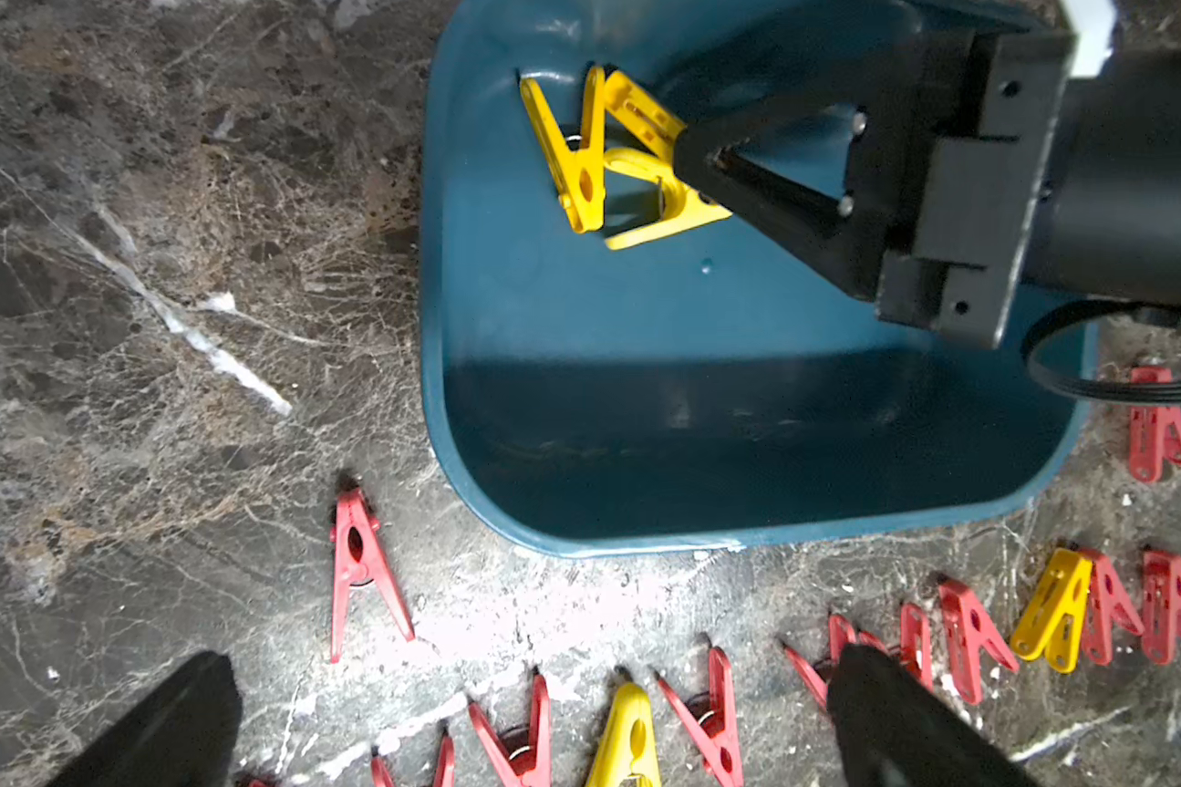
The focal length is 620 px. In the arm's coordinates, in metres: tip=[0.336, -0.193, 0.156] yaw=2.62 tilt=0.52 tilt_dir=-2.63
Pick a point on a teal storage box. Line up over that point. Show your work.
Teal storage box: pixel (662, 401)
Spot straight below the gripper: (422, 462)
Error right in the picture ≈ 0.096 m
Error up in the picture ≈ 0.018 m
Picture right, in the arm's axes = (cos(yaw), sin(yaw)) = (cos(2.62), sin(2.62)) = (-0.867, 0.498)
Picture up, in the arm's axes = (-sin(yaw), cos(yaw)) = (-0.498, -0.867)
Move = error right × picture right + error up × picture up = 0.096 × (-0.867, 0.498) + 0.018 × (-0.498, -0.867) = (-0.092, 0.032) m
New position = tip + move = (0.336, -0.193) + (-0.092, 0.032) = (0.244, -0.161) m
Distance to move = √((-0.092)² + 0.032²) = 0.097 m
Lined up before the move (within 0.02 m)? 0.097 ≥ 0.02, so no
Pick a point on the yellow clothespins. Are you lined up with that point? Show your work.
Yellow clothespins: pixel (657, 219)
Spot straight below the gripper: (422, 462)
Error right in the picture ≈ 0.092 m
Error up in the picture ≈ 0.086 m
Picture right, in the arm's axes = (cos(yaw), sin(yaw)) = (cos(2.62), sin(2.62)) = (-0.867, 0.498)
Picture up, in the arm's axes = (-sin(yaw), cos(yaw)) = (-0.498, -0.867)
Move = error right × picture right + error up × picture up = 0.092 × (-0.867, 0.498) + 0.086 × (-0.498, -0.867) = (-0.123, -0.029) m
New position = tip + move = (0.336, -0.193) + (-0.123, -0.029) = (0.213, -0.222) m
Distance to move = √((-0.123)² + (-0.029)²) = 0.126 m
Lined up (within 0.02 m)? 0.126 ≥ 0.02, so no
